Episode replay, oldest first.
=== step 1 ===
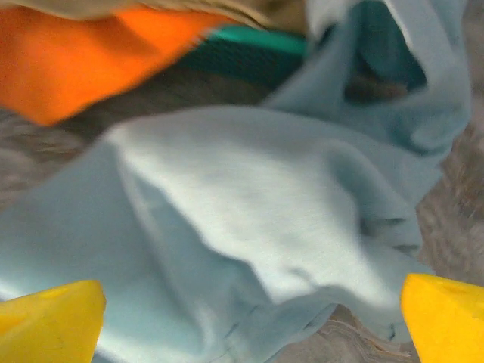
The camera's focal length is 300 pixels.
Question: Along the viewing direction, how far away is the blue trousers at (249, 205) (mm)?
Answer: The camera is 175mm from the blue trousers at (249, 205).

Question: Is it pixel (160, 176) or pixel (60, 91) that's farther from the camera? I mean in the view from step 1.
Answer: pixel (60, 91)

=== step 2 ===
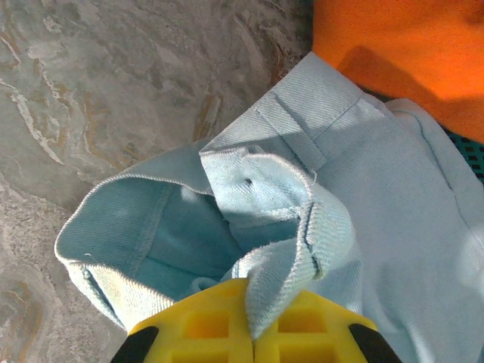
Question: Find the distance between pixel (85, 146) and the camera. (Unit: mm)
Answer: Roughly 171mm from the viewpoint.

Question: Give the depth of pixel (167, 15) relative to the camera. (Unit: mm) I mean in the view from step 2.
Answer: I'd estimate 195mm.

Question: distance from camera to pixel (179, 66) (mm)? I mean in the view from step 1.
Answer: The camera is 338mm from pixel (179, 66).

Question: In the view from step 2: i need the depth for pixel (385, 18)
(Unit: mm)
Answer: 189mm or so.

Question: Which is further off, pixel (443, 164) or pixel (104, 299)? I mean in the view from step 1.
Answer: Pixel (443, 164) is the farther one.

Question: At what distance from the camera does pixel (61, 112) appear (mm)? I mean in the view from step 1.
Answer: 260mm, roughly.

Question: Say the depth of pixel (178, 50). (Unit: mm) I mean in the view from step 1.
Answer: About 227mm from the camera.

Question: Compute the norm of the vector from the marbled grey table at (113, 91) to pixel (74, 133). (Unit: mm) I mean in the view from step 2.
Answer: Around 34mm, point to point.

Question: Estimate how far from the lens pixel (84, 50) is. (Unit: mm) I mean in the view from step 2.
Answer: 171mm, roughly.

